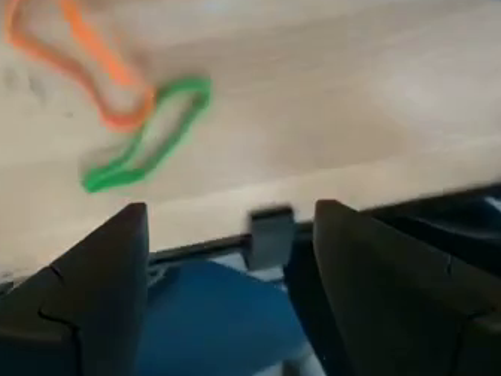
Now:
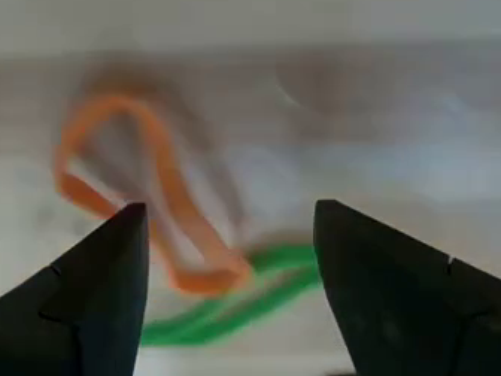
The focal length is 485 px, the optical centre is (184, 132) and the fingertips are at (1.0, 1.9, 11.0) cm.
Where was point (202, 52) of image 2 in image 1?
out of view
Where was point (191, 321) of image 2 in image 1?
[128, 155]
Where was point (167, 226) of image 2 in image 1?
[91, 72]
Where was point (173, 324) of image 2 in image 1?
[115, 159]
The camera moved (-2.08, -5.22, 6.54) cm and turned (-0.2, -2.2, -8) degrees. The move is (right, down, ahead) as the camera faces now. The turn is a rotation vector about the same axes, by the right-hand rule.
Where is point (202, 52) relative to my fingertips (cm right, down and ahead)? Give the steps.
Same point in image 1: out of view, so can't triangulate
Estimated depth ≈ 9.4 cm
Right of the camera = (x - centre x) × depth / focal length = (202 - 184) × 9.4 / 485 = 0.3 cm
Down from the camera = (y - centre y) × depth / focal length = (52 - 132) × 9.4 / 485 = -1.6 cm
From the fingertips = (right, down, depth) - fingertips = (0.3, -1.6, 9.4) - (1.0, 1.9, 11.0) = (-0.7, -3.5, -1.6) cm
Would closing now pinch that exact spot? no
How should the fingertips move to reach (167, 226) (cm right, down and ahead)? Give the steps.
Same point in image 1: (91, 72)
Lens distortion: small
With the camera's turn undone = (91, 72) rotated by (0.2, 2.2, 8) degrees = (119, 60)
Disparity in y = 60 - 226 = -166 px
Pixels from centre = 60 - 132 = -72 px
Depth = (focal length × move down - pixels from centre × move ahead) / disparity = (485 × (-5.22) - (-72) × 6.54) / (-166) = (-2531.7 - (-470.88)) / (-166) = -2060.82 / (-166) = 12.4 cm
Right of the camera = (x - centre x) × depth / focal length = (167 - 184) × 12.4 / 485 = -0.4 cm
Down from the camera = (y - centre y) × depth / focal length = (226 - 132) × 12.4 / 485 = 2.4 cm
From the fingertips = (right, down, depth) - fingertips = (-0.4, 2.4, 12.4) - (1.0, 1.9, 11.0) = (-1.4, 0.5, 1.4) cm
Would closing now pinch that exact spot? maybe
